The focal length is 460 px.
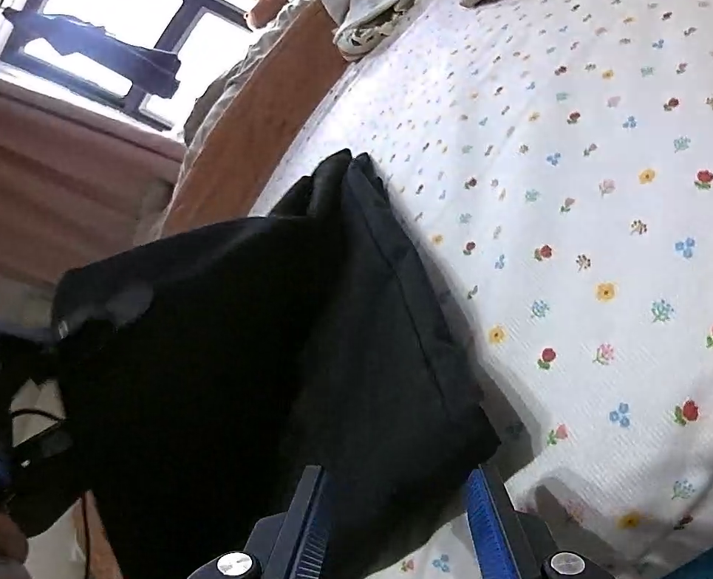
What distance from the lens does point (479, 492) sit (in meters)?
0.098

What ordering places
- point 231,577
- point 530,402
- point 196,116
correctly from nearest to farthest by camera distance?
1. point 231,577
2. point 530,402
3. point 196,116

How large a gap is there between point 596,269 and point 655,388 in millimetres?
44

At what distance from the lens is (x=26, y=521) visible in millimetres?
140

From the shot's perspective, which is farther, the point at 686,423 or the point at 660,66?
the point at 660,66

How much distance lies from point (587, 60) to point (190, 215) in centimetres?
91.6

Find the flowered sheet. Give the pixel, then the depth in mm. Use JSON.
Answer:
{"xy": [686, 187], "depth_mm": 110}

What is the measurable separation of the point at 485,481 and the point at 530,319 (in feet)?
0.211

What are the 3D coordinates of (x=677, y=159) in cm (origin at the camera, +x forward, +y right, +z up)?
(11.6, 10.0, 4.6)

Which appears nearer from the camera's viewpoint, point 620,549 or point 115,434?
point 620,549

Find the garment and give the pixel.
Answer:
(360,328)

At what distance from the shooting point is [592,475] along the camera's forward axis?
4.13 inches

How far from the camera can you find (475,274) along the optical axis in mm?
184

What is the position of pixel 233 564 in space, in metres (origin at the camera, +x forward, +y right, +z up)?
(0.070, -0.024, -0.049)

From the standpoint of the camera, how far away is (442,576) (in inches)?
5.19

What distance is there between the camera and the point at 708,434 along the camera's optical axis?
0.085 meters

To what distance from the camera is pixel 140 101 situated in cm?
218.2

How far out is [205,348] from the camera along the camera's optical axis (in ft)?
0.679

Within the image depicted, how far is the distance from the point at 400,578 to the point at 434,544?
22 millimetres
